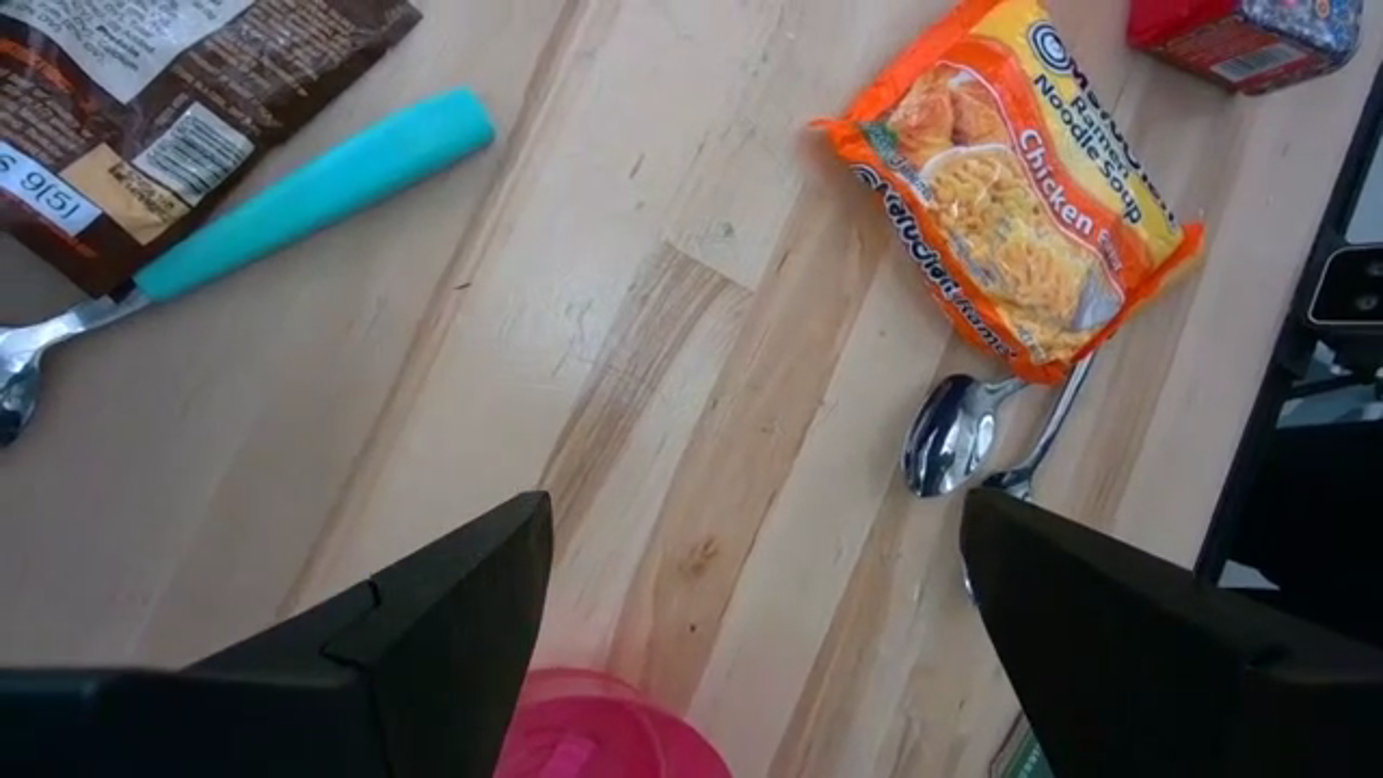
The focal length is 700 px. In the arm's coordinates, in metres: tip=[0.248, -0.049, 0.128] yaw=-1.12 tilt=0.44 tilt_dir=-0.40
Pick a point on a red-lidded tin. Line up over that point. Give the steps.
Red-lidded tin: at (1256, 44)
Going straight down, the gripper lands at: (590, 428)
Error right in the image ≈ 0.281 m
Error up in the image ≈ 0.157 m
Image right, in the arm's axes = (cos(yaw), sin(yaw)) = (cos(-1.12), sin(-1.12)) = (0.436, -0.900)
Image up, in the arm's axes = (-sin(yaw), cos(yaw)) = (0.900, 0.436)
Move = error right × image right + error up × image up = 0.281 × (0.436, -0.900) + 0.157 × (0.900, 0.436) = (0.264, -0.184) m
Target = tip + move = (0.248, -0.049) + (0.264, -0.184) = (0.512, -0.233) m
Length of the move = √(0.264² + (-0.184)²) = 0.322 m
Lined up before moving (within 0.02 m)? 0.322 ≥ 0.02, so no
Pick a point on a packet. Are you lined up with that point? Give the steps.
Packet: at (1044, 236)
Going straight down, the gripper lands at: (590, 428)
Error right in the image ≈ 0.161 m
Error up in the image ≈ 0.069 m
Image right, in the arm's axes = (cos(yaw), sin(yaw)) = (cos(-1.12), sin(-1.12)) = (0.436, -0.900)
Image up, in the arm's axes = (-sin(yaw), cos(yaw)) = (0.900, 0.436)
Move = error right × image right + error up × image up = 0.161 × (0.436, -0.900) + 0.069 × (0.900, 0.436) = (0.132, -0.115) m
Target = tip + move = (0.248, -0.049) + (0.132, -0.115) = (0.380, -0.164) m
Length of the move = √(0.132² + (-0.115)²) = 0.175 m
Lined up (within 0.02 m)? 0.175 ≥ 0.02, so no
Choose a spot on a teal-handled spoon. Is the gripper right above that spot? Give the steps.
Teal-handled spoon: at (439, 130)
Going straight down, the gripper lands at: (590, 428)
Error right in the image ≈ -0.047 m
Error up in the image ≈ 0.094 m
Image right, in the arm's axes = (cos(yaw), sin(yaw)) = (cos(-1.12), sin(-1.12)) = (0.436, -0.900)
Image up, in the arm's axes = (-sin(yaw), cos(yaw)) = (0.900, 0.436)
Move = error right × image right + error up × image up = -0.047 × (0.436, -0.900) + 0.094 × (0.900, 0.436) = (0.064, 0.083) m
Target = tip + move = (0.248, -0.049) + (0.064, 0.083) = (0.312, 0.034) m
Length of the move = √(0.064² + 0.083²) = 0.105 m
Lined up (within 0.02 m)? 0.105 ≥ 0.02, so no
